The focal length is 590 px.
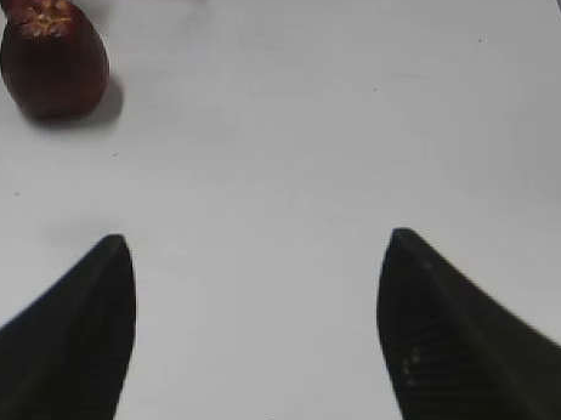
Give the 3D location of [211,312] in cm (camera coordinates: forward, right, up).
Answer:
(36.9, -4.2, -6.2)

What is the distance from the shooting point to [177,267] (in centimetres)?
38.5

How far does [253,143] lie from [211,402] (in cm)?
18.7

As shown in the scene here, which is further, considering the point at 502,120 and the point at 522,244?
the point at 502,120

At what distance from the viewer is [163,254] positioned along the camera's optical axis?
39.0 cm

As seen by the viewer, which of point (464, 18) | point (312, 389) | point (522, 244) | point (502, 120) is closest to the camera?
point (312, 389)

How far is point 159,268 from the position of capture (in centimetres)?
38.4

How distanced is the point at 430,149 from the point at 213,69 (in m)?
0.188

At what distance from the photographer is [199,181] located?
16.61 inches

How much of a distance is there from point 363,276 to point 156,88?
0.739 ft

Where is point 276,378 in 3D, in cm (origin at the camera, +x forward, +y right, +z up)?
(34.9, -0.3, -9.5)

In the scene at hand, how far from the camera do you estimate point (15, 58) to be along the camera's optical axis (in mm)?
393

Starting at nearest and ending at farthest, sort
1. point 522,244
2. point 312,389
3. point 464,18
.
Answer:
point 312,389, point 522,244, point 464,18

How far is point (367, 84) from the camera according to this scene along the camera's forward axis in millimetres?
486

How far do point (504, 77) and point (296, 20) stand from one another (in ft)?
0.609

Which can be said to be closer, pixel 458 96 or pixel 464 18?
pixel 458 96

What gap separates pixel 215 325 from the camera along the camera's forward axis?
36.4 cm

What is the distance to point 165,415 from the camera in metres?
0.336

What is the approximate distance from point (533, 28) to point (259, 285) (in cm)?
35.8

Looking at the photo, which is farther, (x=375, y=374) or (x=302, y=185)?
(x=302, y=185)

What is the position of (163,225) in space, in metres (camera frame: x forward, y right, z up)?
(0.401, -0.079, -0.010)

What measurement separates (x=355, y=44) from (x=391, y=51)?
32mm

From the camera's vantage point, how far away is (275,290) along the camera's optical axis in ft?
1.238
